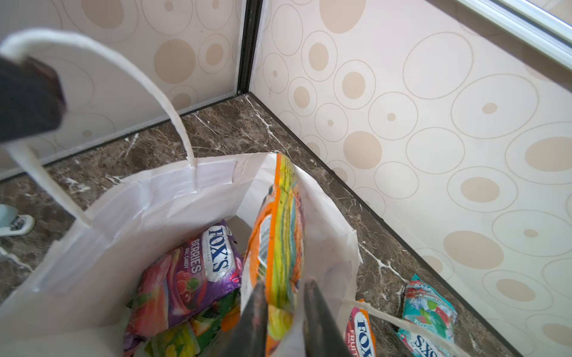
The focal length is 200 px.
### Compute the x-y correction (gripper frame, no approach) needed to point the gripper at the orange-magenta packet at [360, 330].
Right by 143 mm / down by 324 mm.

### Compute the x-y correction (gripper frame, no approach) needed to point the gripper at the orange snack packet at [281, 228].
Left by 1 mm / up by 9 mm.

### How far does the hand need to go straight ahead to be even with the orange-magenta packet at [360, 330]?
Roughly 150 mm.

### What advance is still needed to bring the fingertips level with the orange snack packet at [281, 228]?
Roughly 31 mm.

